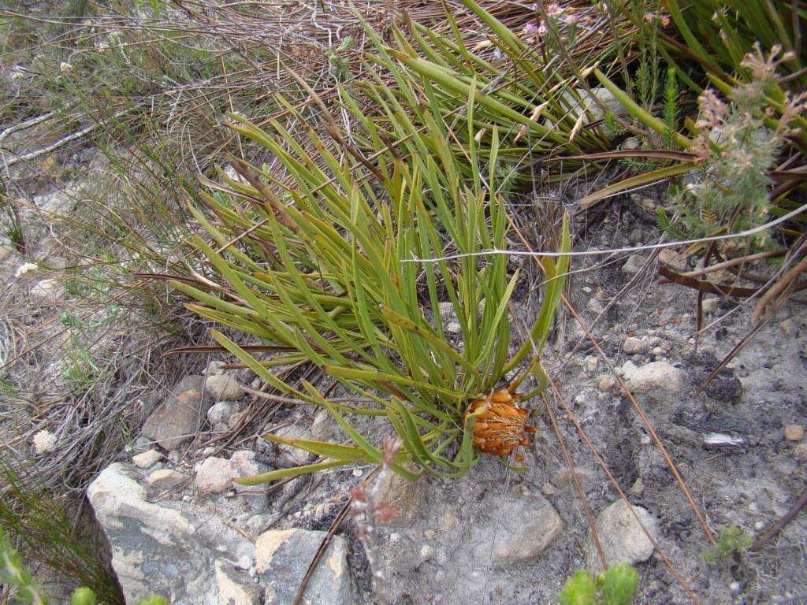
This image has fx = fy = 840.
(1) Need to know if the surface at x=92, y=454 is further from the camera than the small green shrub at x=728, y=544.
Solution: Yes
(2) What distance is the large grey rock at x=518, y=531 from the camera at? Use a full sentence.
Solution: The large grey rock at x=518, y=531 has a depth from the camera of 763mm.
(3) How far is the dried seed head at x=500, y=424 from where the picture was taken? Use a full sentence.
Solution: In this image, the depth of the dried seed head at x=500, y=424 is roughly 756mm.
(4) Give me the range from the camera to the surface at x=684, y=329. Use a full sentence.
Solution: By my estimate, the surface at x=684, y=329 is 816mm from the camera.
(5) How far is the surface at x=165, y=461 from where the picture was taken? Use a full sentence.
Solution: The photo places the surface at x=165, y=461 at a depth of 971mm.
